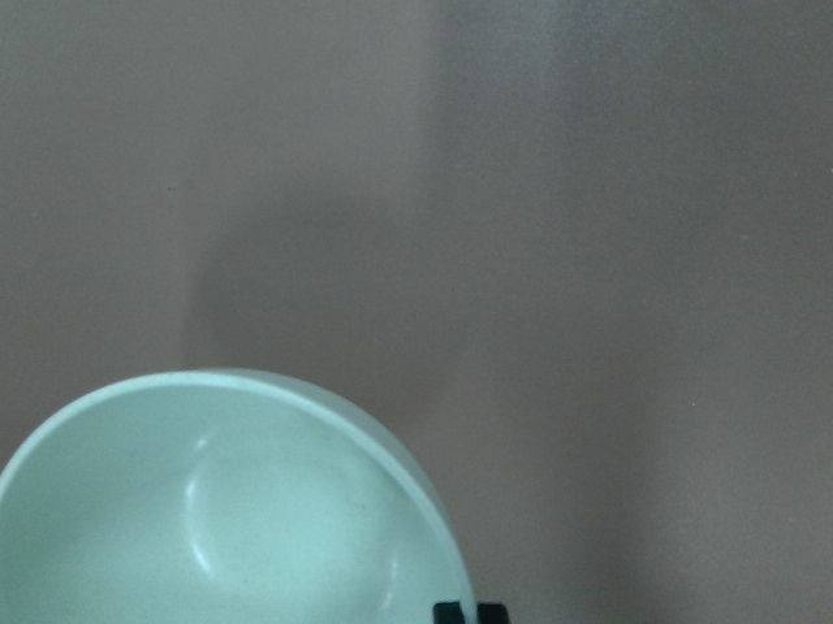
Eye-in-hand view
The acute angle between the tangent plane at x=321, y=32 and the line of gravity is 90 degrees.
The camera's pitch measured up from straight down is 13 degrees.
